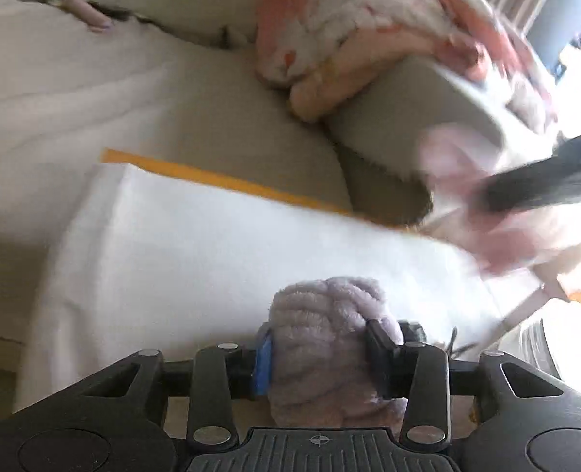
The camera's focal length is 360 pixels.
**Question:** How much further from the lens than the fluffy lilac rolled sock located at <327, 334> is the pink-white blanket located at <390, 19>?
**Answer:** 324 millimeters

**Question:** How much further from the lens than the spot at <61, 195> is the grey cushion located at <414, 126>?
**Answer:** 108 millimeters

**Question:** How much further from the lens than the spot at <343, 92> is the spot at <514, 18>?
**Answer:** 83 millimeters

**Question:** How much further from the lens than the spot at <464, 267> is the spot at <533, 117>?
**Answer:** 114 millimeters

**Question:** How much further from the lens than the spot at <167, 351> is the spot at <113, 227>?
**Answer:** 30 millimeters

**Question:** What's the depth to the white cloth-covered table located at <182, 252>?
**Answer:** 185 millimeters

